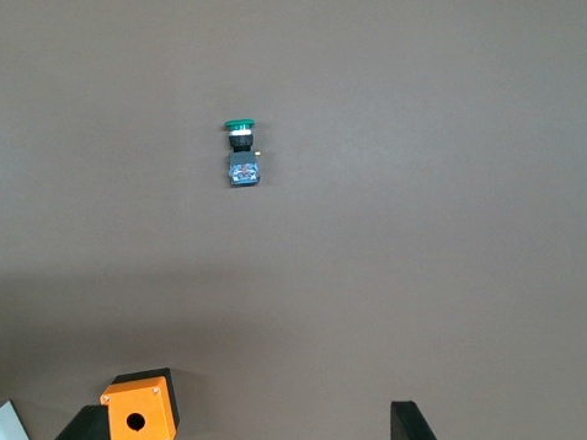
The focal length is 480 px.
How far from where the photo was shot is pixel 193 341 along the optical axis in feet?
2.02

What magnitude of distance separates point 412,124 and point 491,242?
0.614ft

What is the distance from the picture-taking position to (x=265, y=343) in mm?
622

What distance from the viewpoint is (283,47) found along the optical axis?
59.9cm

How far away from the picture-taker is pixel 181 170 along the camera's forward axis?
601 millimetres

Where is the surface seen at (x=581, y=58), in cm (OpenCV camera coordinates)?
(36.9, -20.7, 62.1)

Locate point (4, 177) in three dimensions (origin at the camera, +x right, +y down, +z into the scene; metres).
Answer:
(-0.364, -0.054, 0.589)

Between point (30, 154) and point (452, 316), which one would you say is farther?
point (452, 316)

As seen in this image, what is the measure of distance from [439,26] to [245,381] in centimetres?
52.1

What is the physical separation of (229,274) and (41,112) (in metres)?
0.31

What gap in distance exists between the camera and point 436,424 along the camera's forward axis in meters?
0.64

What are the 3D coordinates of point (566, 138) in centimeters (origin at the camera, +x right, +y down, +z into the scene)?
(35.5, -10.6, 62.7)

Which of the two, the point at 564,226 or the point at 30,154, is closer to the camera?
the point at 30,154

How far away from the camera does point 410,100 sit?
612 mm

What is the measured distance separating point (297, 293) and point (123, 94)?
0.33 m

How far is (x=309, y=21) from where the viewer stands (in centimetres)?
59.9

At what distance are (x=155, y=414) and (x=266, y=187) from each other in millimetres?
309

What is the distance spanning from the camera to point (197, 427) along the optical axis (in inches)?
24.58

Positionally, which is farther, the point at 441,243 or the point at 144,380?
the point at 441,243

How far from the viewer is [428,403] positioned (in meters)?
0.64

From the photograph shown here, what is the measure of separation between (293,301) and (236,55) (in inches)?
12.59
